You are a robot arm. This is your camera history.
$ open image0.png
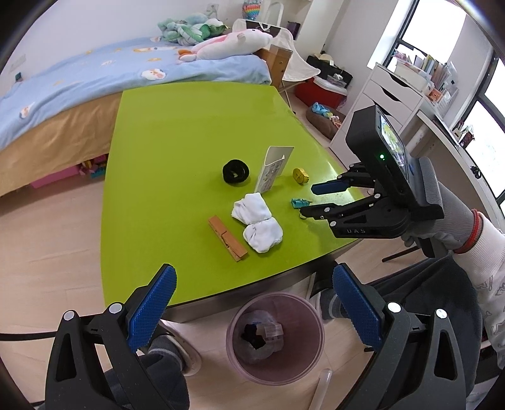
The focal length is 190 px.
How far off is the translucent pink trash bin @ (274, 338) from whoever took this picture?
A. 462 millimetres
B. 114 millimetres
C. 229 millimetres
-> A. 462 millimetres
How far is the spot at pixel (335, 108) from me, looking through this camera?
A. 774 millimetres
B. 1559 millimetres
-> B. 1559 millimetres
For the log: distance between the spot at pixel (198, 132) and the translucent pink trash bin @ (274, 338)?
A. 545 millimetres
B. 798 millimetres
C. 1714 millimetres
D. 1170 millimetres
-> A. 545 millimetres
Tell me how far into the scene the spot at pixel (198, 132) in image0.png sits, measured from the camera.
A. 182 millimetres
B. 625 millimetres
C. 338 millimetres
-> C. 338 millimetres
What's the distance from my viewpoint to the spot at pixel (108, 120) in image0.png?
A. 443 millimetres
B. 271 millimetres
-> A. 443 millimetres
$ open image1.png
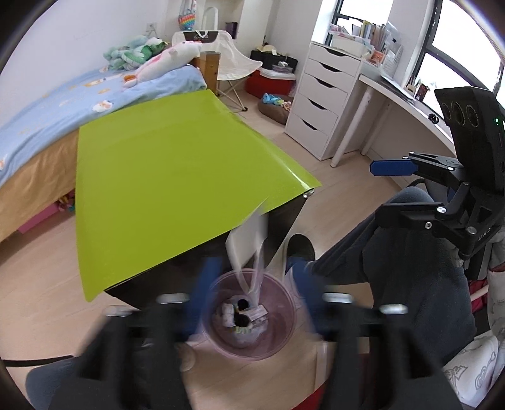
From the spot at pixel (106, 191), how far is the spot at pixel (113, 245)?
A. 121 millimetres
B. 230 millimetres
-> A. 121 millimetres
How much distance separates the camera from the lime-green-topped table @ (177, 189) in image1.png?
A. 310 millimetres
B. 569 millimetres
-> A. 310 millimetres
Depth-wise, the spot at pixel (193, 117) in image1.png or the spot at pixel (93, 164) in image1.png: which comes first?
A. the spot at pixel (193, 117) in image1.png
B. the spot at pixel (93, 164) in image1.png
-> B. the spot at pixel (93, 164) in image1.png
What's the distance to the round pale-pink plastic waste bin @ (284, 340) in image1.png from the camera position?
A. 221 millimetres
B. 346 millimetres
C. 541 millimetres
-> B. 346 millimetres
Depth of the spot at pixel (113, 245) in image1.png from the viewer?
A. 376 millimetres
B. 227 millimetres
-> B. 227 millimetres
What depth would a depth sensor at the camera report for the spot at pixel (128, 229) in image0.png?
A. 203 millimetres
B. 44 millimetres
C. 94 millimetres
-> A. 203 millimetres
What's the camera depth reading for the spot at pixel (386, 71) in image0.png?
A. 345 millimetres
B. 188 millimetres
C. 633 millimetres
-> C. 633 millimetres
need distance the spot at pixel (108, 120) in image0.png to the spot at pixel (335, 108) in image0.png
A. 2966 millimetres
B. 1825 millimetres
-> B. 1825 millimetres
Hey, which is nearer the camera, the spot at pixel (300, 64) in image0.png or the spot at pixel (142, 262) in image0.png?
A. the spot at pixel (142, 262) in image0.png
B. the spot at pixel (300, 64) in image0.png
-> A. the spot at pixel (142, 262) in image0.png
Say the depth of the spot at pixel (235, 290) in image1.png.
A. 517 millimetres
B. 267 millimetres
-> A. 517 millimetres
